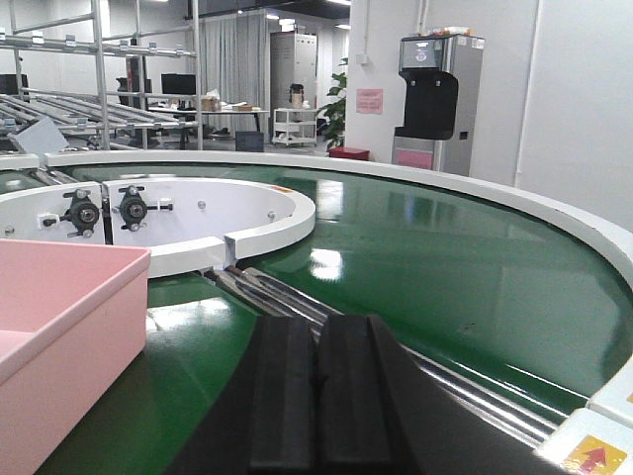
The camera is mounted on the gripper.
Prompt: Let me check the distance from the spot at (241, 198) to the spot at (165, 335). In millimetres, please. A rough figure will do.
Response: about 629mm

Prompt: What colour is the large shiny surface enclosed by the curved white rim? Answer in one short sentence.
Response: The surface is dark green.

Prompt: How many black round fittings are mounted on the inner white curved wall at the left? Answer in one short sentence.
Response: There are two black round fittings.

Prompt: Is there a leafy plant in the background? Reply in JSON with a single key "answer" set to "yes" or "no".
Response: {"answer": "yes"}

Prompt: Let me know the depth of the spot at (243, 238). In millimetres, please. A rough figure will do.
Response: about 726mm

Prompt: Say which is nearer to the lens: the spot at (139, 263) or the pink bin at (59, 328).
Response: the pink bin at (59, 328)

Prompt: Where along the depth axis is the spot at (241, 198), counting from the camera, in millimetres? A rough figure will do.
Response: about 1115mm

